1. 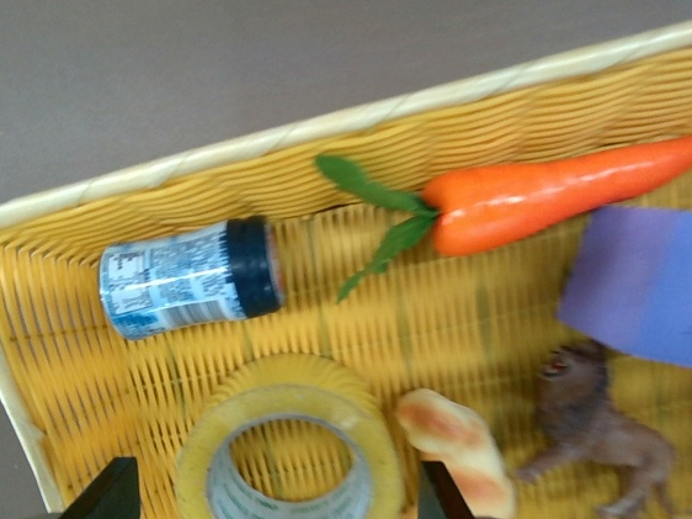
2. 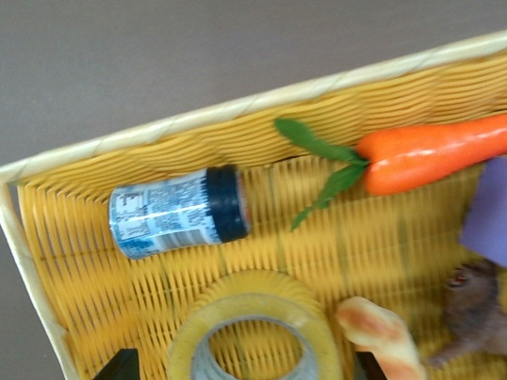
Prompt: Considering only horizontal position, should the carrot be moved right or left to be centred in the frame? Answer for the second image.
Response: left

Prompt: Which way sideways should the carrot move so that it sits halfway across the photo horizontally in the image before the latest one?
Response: left

